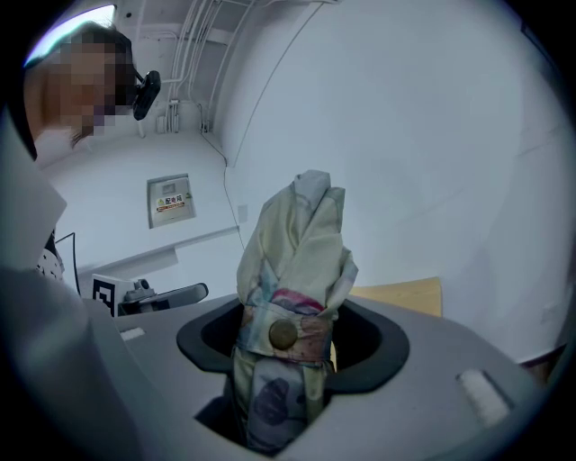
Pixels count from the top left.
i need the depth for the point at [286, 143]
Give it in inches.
27.6 inches

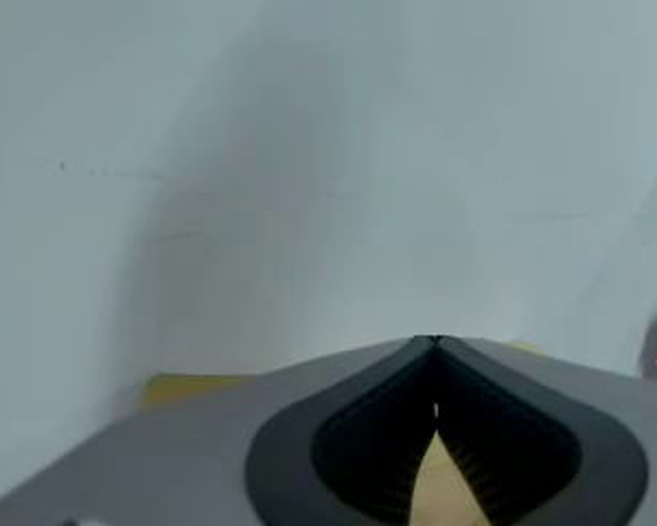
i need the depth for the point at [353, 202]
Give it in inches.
17.4 inches

